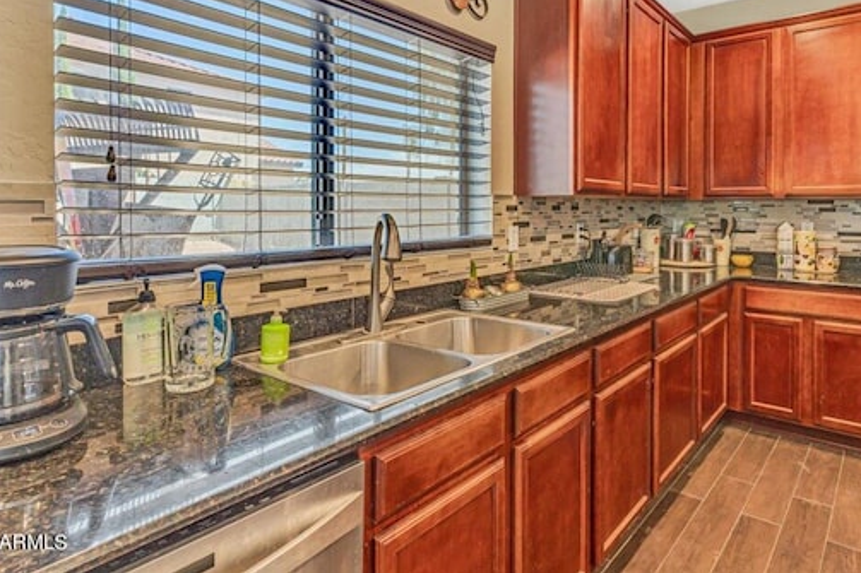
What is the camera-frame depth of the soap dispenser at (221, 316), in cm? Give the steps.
Opposite edges: (210, 263), (221, 368)
Real span across the view ≈ 25.8 cm
Span in pixels = √((221 - 210)² + (368 - 263)²) = 106 px
Focal length ≈ 530 px
Depth = focal length × real span / span in pixels = 530 × 25.8 / 106 = 129.0 cm
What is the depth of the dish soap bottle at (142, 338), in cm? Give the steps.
Opposite edges: (143, 280), (143, 384)
Real span across the view ≈ 23.2 cm
Span in pixels = 384 - 280 = 104 px
Depth = focal length × real span / span in pixels = 530 × 23.2 / 104 = 118.2 cm
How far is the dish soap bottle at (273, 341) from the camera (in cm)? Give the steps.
Opposite edges: (275, 310), (275, 365)
Real span across the view ≈ 14.0 cm
Span in pixels = 365 - 310 = 55 px
Depth = focal length × real span / span in pixels = 530 × 14.0 / 55 = 134.9 cm
